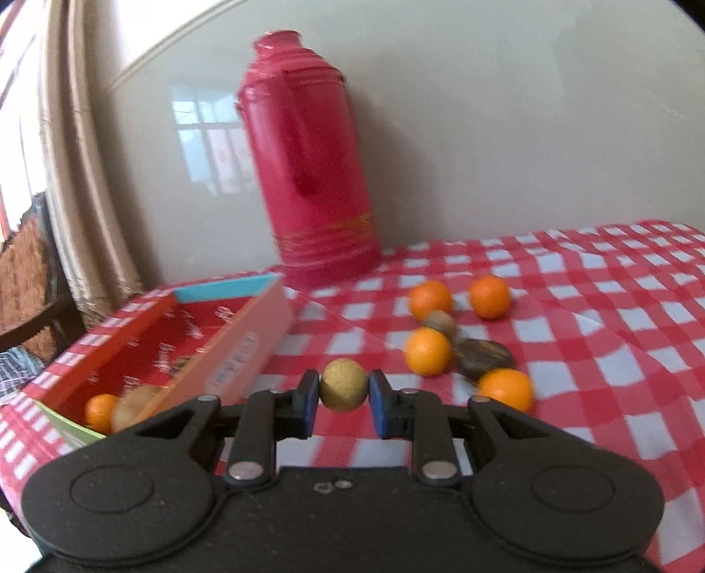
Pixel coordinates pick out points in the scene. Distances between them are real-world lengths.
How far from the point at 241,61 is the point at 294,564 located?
0.652m

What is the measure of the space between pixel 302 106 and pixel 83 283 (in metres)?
0.652

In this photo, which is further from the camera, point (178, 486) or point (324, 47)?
point (324, 47)

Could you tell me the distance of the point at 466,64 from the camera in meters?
0.376

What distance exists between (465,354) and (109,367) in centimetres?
33.7

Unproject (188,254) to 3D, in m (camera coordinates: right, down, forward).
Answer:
(-0.343, -0.100, 0.663)

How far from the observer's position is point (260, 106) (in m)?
0.338

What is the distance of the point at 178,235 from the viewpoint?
651 mm

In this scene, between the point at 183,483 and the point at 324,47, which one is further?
the point at 324,47

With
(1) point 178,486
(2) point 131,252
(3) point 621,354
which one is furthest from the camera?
(2) point 131,252

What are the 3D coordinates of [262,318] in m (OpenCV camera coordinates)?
(-0.073, 0.017, 0.291)

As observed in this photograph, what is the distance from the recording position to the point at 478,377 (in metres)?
0.187

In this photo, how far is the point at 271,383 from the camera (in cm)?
26.4

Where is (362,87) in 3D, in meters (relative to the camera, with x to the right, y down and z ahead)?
(0.029, -0.330, 0.437)

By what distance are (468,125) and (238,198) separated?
0.422m

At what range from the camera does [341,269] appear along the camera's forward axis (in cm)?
42.0

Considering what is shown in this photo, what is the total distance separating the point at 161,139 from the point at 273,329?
55.3 cm

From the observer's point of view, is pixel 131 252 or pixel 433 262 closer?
pixel 433 262

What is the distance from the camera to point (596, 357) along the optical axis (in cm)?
18.4

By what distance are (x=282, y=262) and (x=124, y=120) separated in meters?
0.586

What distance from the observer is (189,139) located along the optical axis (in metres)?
0.548

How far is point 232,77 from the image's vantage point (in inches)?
18.62

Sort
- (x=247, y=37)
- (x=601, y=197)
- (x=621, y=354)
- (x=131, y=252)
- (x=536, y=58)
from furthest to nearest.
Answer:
1. (x=131, y=252)
2. (x=247, y=37)
3. (x=601, y=197)
4. (x=536, y=58)
5. (x=621, y=354)
